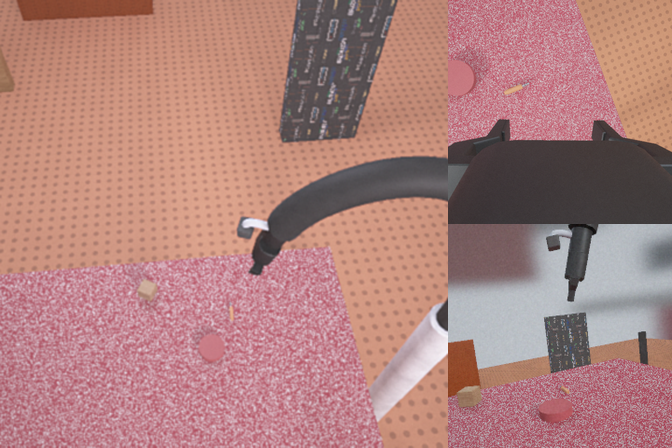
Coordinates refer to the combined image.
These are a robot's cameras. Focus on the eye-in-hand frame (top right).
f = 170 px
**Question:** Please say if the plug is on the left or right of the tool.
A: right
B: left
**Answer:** B

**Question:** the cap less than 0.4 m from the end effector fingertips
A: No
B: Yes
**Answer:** B

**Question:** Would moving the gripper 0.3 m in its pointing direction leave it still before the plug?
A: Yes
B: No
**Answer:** B

